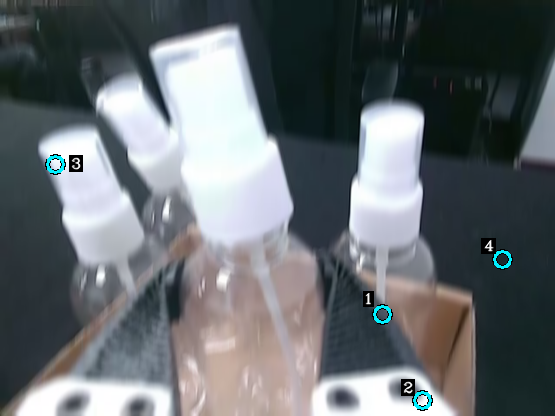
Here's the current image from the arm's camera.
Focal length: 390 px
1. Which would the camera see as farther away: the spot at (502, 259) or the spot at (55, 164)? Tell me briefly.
The spot at (502, 259).
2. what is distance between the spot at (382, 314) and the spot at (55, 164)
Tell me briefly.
I get 10.0 centimetres.
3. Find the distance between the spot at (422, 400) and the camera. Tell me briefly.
7.4 centimetres.
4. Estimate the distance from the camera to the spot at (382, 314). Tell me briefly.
Estimated at 9.9 centimetres.
